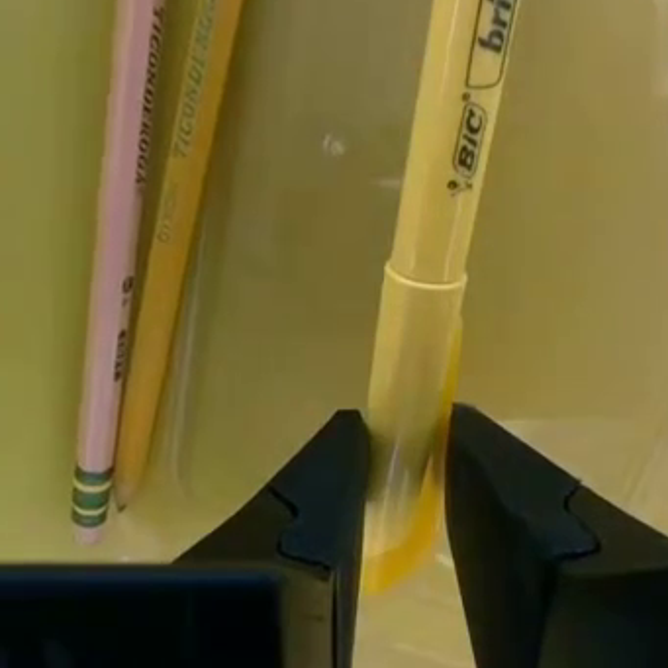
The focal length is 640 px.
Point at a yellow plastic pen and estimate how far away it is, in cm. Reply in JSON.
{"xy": [418, 269], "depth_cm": 8.5}
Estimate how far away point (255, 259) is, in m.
0.118
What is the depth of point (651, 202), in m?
0.115
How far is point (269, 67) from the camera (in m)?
0.105
